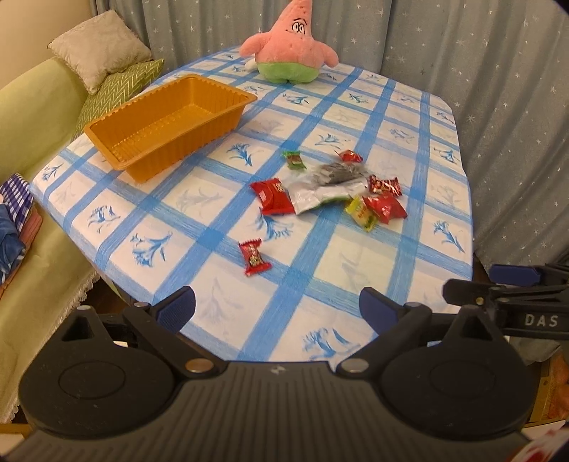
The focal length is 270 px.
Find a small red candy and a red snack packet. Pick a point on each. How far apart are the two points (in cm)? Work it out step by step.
Small red candy: pixel (386, 206), depth ≈ 33.1 cm
Red snack packet: pixel (275, 201), depth ≈ 34.7 cm
Difference in the image plane ≈ 14.7 cm
Depth difference = 34.7 - 33.1 = 1.6 cm
Straight-line distance = √(difference in the image plane² + depth difference²) = √(14.7² + 1.6²) = 14.8 cm
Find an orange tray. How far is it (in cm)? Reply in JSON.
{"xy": [149, 133], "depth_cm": 46.7}
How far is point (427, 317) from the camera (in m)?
0.079
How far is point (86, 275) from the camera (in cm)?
87.3
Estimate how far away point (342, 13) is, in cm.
66.5
